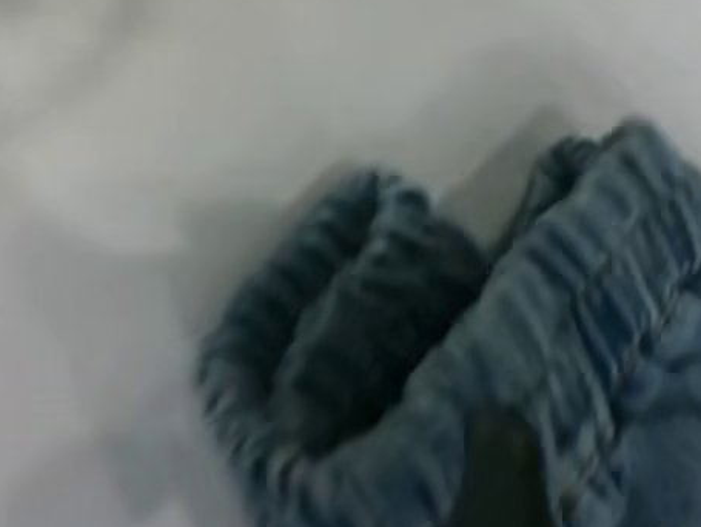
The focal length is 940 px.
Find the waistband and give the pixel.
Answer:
[597, 328]

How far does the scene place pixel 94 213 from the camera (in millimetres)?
180

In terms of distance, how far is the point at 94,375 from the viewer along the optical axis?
182 millimetres

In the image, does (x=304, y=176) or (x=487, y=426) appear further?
(x=304, y=176)

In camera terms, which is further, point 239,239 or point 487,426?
point 239,239

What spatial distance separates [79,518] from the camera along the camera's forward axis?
0.182 m

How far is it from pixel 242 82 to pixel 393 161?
44mm

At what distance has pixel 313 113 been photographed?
208 millimetres

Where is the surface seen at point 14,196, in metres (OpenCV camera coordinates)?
(-0.060, -0.012, 0.171)

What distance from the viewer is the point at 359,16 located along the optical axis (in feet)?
0.704

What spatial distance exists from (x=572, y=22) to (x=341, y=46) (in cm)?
7.8

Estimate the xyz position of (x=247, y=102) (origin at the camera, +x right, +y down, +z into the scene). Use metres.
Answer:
(-0.021, -0.034, 0.197)

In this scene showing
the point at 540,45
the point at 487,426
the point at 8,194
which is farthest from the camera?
the point at 540,45

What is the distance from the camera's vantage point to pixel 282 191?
0.669 ft

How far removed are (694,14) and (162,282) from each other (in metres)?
0.190

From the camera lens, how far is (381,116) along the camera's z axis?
220mm

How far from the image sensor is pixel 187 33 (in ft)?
0.619

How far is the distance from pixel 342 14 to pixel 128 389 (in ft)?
0.308
